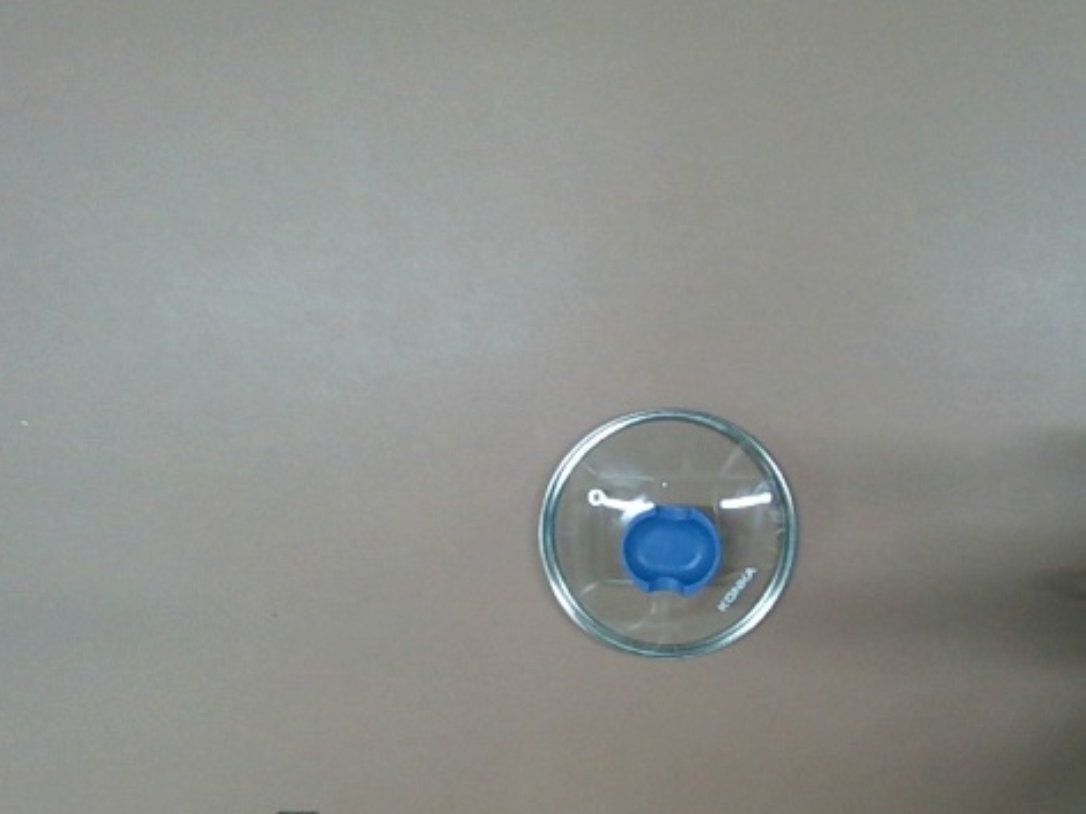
From the image, the width of the blue lid knob is estimated at 61 mm.
The blue lid knob is at a depth of 542 mm.
